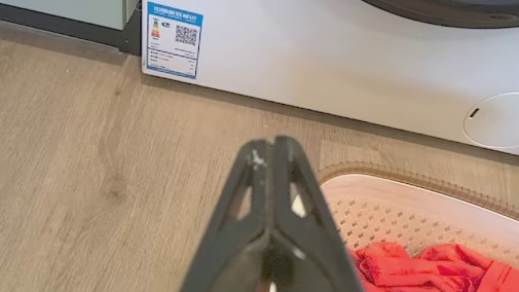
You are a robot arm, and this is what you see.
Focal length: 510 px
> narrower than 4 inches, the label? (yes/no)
Yes
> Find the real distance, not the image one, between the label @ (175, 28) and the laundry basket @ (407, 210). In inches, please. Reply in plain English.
About 13.3 inches, straight-line.
